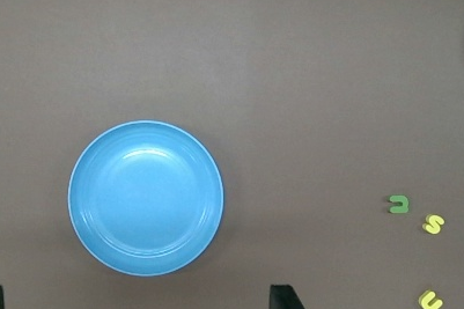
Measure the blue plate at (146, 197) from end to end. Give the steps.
Real span ≈ 19.7 cm
Endpoints: (145, 120), (145, 274)
Apparent span = 274 - 120 = 154 px
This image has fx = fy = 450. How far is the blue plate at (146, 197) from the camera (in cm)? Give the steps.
Depth = focal length × real span / apparent span = 450 × 19.7 / 154 = 57.6 cm
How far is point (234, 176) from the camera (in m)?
0.593
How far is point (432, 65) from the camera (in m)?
0.592
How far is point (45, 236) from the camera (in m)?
0.593
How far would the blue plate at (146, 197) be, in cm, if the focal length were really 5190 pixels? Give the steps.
Depth = focal length × real span / apparent span = 5190 × 19.7 / 154 = 663.9 cm
